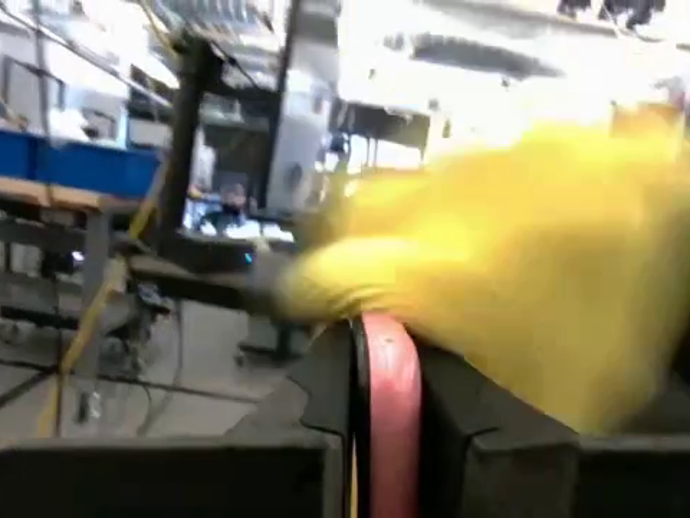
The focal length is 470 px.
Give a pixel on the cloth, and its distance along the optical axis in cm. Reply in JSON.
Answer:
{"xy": [542, 274], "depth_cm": 10.6}

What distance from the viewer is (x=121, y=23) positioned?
397.1 centimetres

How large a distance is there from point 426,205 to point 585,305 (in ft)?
0.143

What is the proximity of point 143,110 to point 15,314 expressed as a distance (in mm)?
2078

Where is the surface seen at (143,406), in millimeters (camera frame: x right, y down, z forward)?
(-1049, 766, 2366)

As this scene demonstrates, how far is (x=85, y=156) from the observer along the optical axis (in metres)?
2.177

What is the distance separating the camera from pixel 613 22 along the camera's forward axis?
356.8cm

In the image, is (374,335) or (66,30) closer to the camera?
(374,335)

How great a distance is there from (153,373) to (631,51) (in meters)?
4.157

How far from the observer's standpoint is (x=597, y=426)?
10.8 centimetres

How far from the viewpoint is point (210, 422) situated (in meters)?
2.302

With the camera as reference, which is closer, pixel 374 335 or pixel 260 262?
pixel 374 335

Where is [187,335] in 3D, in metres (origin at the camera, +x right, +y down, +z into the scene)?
(-1.171, 0.572, 3.415)

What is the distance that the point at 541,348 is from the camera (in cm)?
10.2

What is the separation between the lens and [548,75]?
12.496 feet

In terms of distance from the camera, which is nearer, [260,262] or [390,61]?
[260,262]

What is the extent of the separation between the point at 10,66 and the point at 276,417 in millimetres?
5102

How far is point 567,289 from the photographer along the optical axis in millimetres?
107
